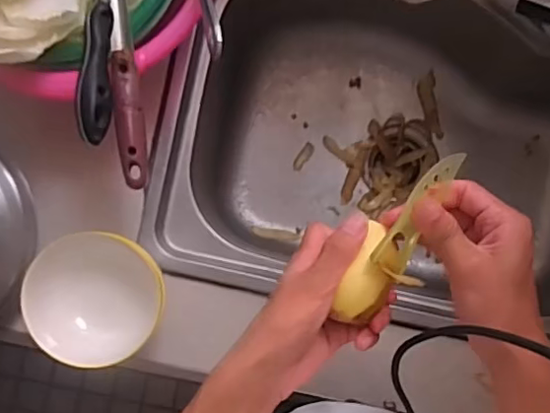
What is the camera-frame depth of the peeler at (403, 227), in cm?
42.1
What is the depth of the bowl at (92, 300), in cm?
58.4
